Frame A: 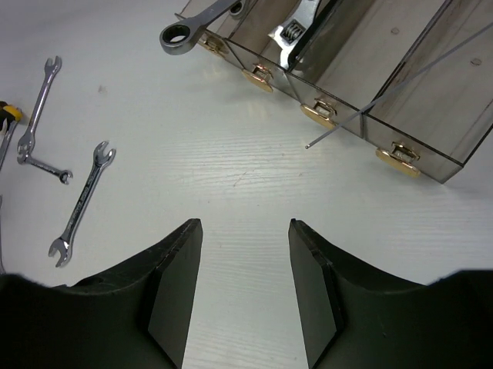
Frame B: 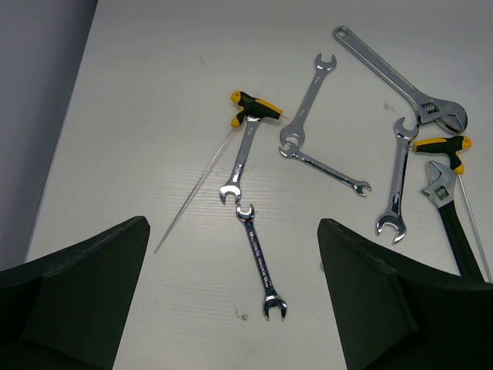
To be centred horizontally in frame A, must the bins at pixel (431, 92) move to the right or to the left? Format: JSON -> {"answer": "left"}
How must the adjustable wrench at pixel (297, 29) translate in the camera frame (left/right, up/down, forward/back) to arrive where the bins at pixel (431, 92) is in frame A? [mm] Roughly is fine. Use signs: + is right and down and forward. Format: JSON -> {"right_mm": 119, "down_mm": 78, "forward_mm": -39}
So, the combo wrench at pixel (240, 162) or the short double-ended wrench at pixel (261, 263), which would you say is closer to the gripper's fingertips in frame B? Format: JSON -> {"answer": "short double-ended wrench"}
